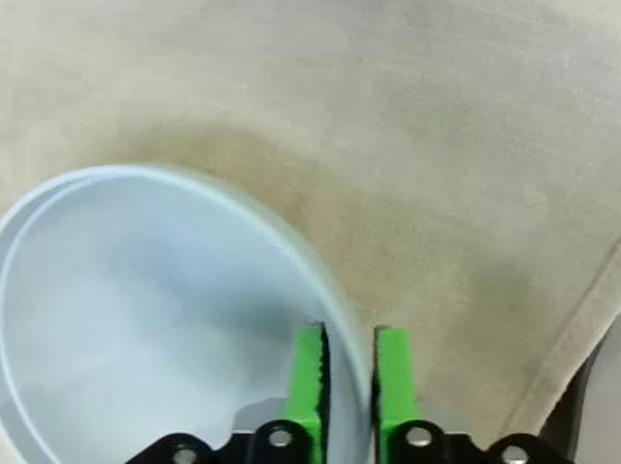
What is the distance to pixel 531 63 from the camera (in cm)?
15.5

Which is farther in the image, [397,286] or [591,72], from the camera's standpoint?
[397,286]

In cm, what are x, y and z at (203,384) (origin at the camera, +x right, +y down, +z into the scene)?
(-3.2, 4.5, 17.7)

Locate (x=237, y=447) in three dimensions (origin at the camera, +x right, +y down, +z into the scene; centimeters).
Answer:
(-1.3, 3.9, 10.7)

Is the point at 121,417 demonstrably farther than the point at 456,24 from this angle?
Yes

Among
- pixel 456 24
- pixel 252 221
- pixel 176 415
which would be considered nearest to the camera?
pixel 252 221

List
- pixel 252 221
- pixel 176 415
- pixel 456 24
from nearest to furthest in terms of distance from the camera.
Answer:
pixel 252 221
pixel 456 24
pixel 176 415

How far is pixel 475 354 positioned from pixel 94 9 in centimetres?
16.2

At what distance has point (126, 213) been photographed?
0.16 m

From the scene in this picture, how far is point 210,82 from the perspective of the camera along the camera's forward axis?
0.592 ft

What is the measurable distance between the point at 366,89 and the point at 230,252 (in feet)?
0.20

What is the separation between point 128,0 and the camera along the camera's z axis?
179mm

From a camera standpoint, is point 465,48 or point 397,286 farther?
point 397,286

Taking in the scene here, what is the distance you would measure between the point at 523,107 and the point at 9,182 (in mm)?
174

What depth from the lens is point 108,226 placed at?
0.16m

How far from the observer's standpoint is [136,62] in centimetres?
18.4

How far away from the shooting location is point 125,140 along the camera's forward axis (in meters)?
0.19

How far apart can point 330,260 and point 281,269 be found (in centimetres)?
3.9

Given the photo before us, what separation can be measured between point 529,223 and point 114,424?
138 mm

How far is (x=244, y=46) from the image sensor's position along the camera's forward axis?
175 mm

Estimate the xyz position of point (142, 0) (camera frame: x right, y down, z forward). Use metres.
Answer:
(-0.053, -0.071, 0.178)

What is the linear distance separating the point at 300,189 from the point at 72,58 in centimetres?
8.8

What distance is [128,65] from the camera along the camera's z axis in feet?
0.60
